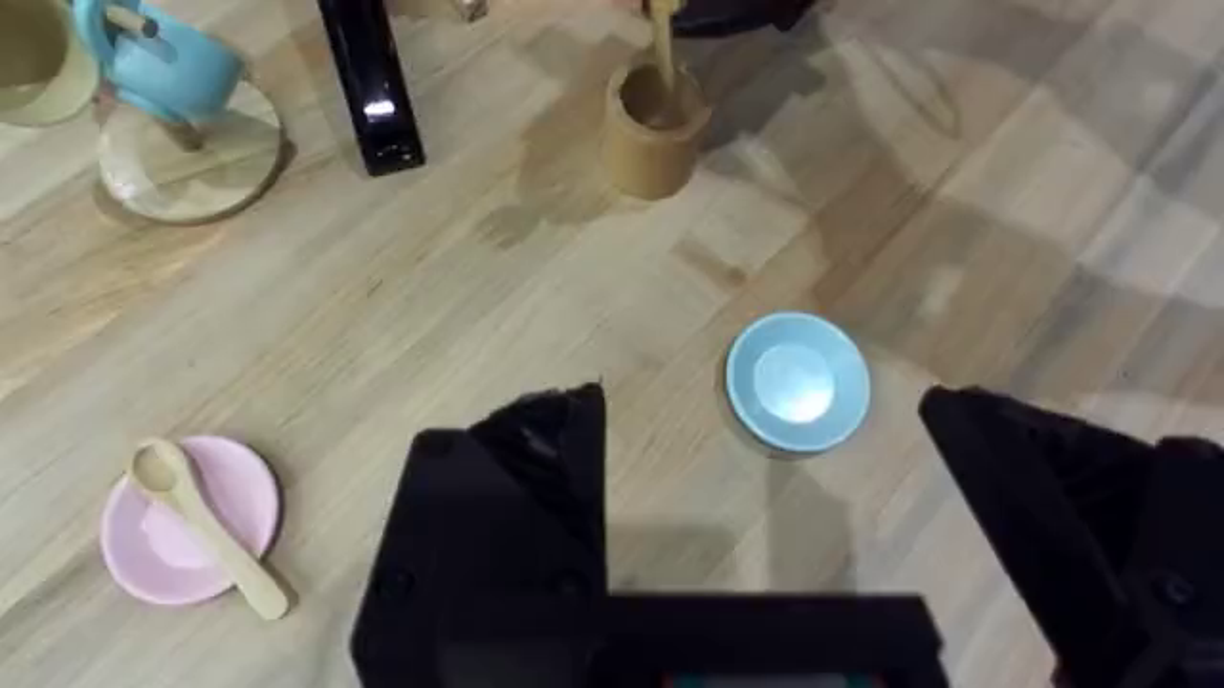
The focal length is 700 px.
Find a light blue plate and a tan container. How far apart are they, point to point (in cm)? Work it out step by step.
Light blue plate: at (796, 365), depth ≈ 38.9 cm
Tan container: at (643, 132), depth ≈ 36.9 cm
Gap across the image ≈ 15.1 cm
Depth gap = 38.9 - 36.9 = 2.0 cm
Distance = √(gap across the image² + depth gap²) = √(15.1² + 2.0²) = 15.2 cm
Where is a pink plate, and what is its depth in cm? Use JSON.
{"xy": [159, 562], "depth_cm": 32.8}
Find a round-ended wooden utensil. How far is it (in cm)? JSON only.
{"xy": [159, 471], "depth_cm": 33.3}
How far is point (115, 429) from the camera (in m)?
0.352
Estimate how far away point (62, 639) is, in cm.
32.0
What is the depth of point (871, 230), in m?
0.427
